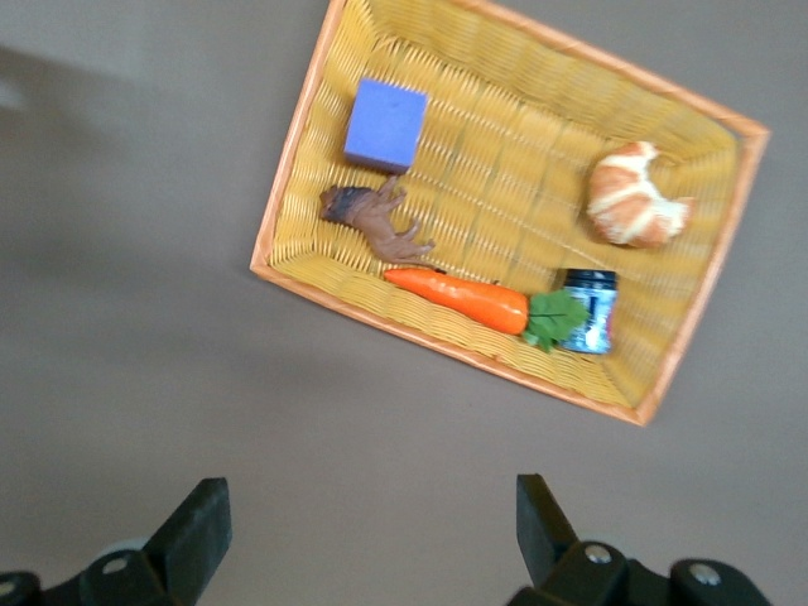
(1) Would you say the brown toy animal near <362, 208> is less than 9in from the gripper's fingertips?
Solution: no
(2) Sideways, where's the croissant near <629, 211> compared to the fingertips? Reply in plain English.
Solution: About 8.5in to the right.
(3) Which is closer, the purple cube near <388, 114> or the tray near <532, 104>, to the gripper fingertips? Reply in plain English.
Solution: Nearer: the purple cube
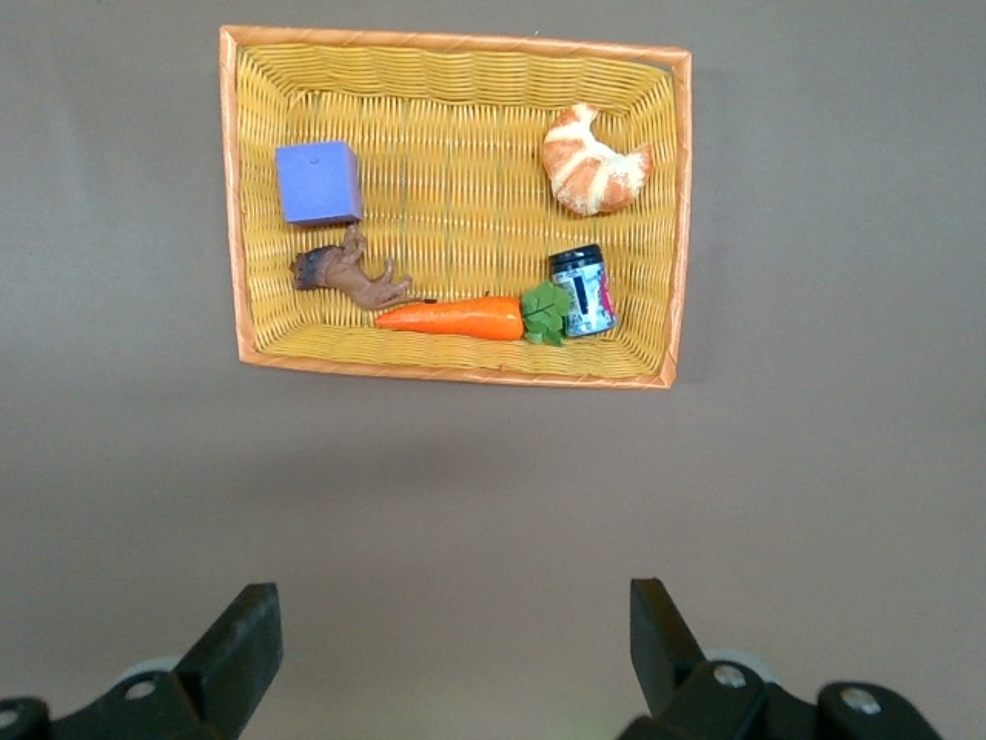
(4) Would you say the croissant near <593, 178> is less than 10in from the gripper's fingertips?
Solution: no
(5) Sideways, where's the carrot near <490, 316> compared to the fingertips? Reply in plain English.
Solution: About 0.4in to the right.
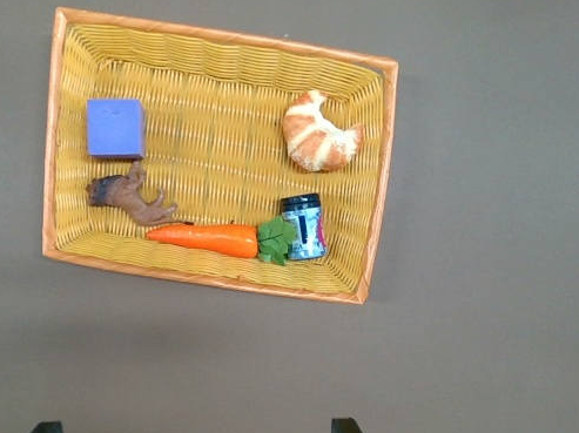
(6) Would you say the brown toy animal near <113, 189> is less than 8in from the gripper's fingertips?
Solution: no
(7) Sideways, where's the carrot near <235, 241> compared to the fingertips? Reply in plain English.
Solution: About 0.9in to the right.
